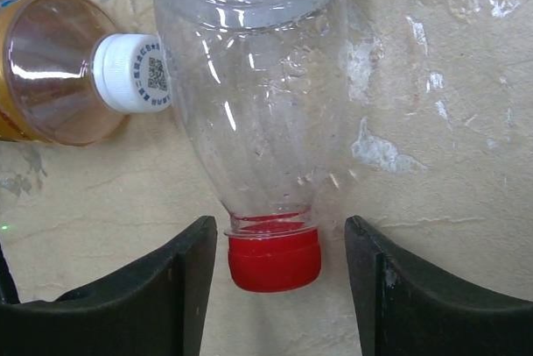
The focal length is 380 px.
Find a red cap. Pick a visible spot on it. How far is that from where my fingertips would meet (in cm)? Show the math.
Where the fingertips would meet: at (279, 223), depth ≈ 15.0 cm
Red cap: at (275, 261), depth ≈ 11.9 cm
Forward = object depth - fingertip depth = 11.9 - 15.0 = -3.1 cm
Right of the fingertips ≈ -0.1 cm
Down from the fingertips ≈ 0.9 cm
Distance = √(forward² + right² + down²) = √((-3.1)² + (-0.1)² + 0.9²) = 3.2 cm
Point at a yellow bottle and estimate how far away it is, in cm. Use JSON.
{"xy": [27, 70], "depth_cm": 14.0}
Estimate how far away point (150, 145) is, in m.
0.193
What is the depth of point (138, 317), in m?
0.071
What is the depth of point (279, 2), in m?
0.112
